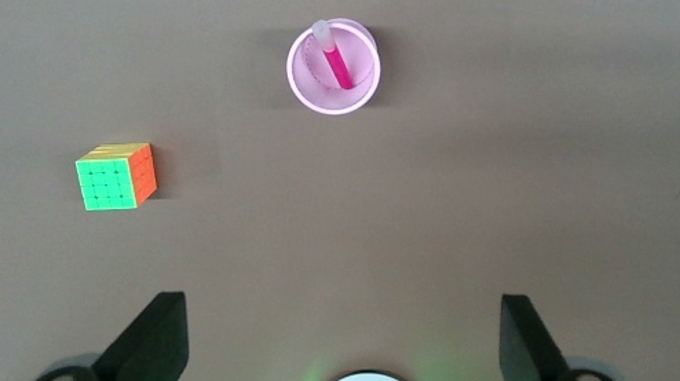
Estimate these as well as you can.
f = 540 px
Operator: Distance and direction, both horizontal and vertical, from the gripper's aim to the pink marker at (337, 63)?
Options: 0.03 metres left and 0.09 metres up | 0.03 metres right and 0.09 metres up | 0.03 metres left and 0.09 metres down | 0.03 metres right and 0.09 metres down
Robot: 0.03 metres left and 0.09 metres up
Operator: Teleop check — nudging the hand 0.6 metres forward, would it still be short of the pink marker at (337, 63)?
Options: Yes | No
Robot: No
